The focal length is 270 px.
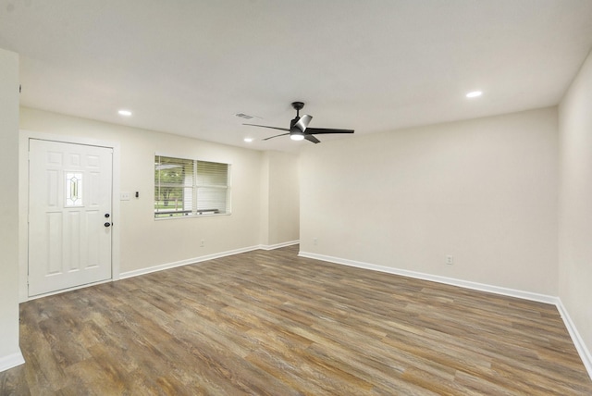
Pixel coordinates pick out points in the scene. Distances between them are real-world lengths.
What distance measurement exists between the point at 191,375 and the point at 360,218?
3846 millimetres

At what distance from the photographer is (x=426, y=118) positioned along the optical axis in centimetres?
396

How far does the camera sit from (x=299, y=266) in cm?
509

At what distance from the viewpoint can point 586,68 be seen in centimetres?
222

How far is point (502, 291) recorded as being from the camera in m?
3.72

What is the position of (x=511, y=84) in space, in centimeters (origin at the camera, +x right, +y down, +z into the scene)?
(221, -116, 274)

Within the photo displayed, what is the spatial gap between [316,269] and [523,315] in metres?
2.90

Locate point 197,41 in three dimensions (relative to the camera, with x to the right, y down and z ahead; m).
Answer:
(-0.74, -1.17, 1.99)

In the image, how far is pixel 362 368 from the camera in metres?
2.10

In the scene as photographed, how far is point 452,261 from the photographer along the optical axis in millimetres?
4121

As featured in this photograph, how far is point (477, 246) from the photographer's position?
391cm

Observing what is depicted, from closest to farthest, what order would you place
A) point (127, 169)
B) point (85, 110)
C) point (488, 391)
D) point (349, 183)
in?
point (488, 391) → point (85, 110) → point (127, 169) → point (349, 183)

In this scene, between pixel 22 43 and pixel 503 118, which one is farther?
pixel 503 118

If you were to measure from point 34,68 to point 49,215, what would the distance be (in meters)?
2.11

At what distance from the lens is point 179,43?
2.02m

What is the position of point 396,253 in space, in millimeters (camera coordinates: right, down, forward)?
(1762, 966, 4688)

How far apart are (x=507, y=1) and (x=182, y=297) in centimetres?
419

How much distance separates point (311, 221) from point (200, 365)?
398 centimetres

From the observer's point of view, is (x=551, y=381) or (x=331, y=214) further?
(x=331, y=214)

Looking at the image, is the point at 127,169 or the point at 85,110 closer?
the point at 85,110

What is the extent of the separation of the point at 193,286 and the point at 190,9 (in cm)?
350

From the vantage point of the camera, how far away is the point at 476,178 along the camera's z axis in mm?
3912

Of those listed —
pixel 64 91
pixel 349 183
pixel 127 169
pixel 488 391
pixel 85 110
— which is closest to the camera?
pixel 488 391
